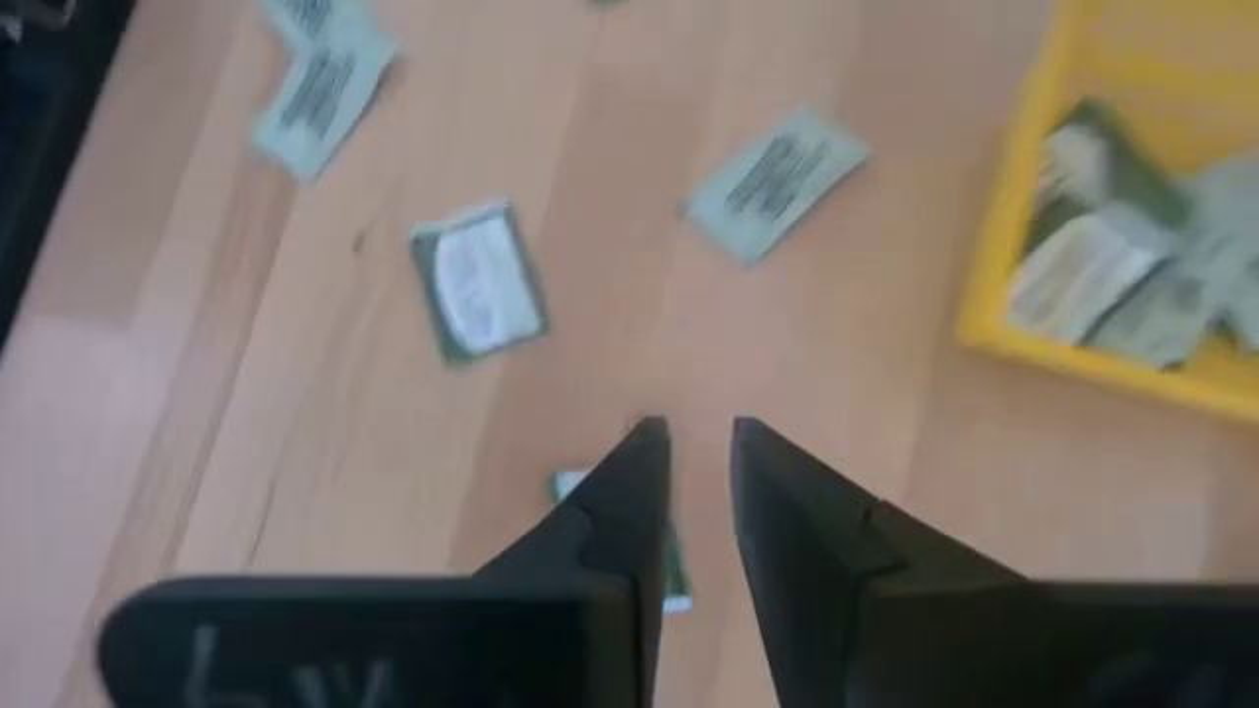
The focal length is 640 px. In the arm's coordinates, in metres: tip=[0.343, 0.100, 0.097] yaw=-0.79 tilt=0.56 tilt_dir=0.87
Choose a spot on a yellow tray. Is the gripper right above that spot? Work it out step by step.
Yellow tray: at (1155, 56)
Where the gripper would land: (678, 471)
Error right in the picture ≈ 0.139 m
Error up in the picture ≈ 0.118 m
Picture right, in the arm's axes = (cos(yaw), sin(yaw)) = (cos(-0.79), sin(-0.79)) = (0.704, -0.710)
Picture up, in the arm's axes = (-sin(yaw), cos(yaw)) = (0.710, 0.704)
Move = error right × picture right + error up × picture up = 0.139 × (0.704, -0.710) + 0.118 × (0.710, 0.704) = (0.182, -0.016) m
New position = tip + move = (0.343, 0.100) + (0.182, -0.016) = (0.525, 0.084) m
Length of the move = √(0.182² + (-0.016)²) = 0.183 m
Lined up (within 0.02 m)? 0.183 ≥ 0.02, so no
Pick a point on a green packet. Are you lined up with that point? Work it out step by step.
Green packet: at (479, 276)
Where the gripper would land: (678, 471)
Error right in the picture ≈ -0.069 m
Error up in the picture ≈ 0.067 m
Picture right, in the arm's axes = (cos(yaw), sin(yaw)) = (cos(-0.79), sin(-0.79)) = (0.704, -0.710)
Picture up, in the arm's axes = (-sin(yaw), cos(yaw)) = (0.710, 0.704)
Move = error right × picture right + error up × picture up = -0.069 × (0.704, -0.710) + 0.067 × (0.710, 0.704) = (-0.001, 0.096) m
New position = tip + move = (0.343, 0.100) + (-0.001, 0.096) = (0.342, 0.196) m
Length of the move = √((-0.001)² + 0.096²) = 0.096 m
Lined up (within 0.02 m)? 0.096 ≥ 0.02, so no
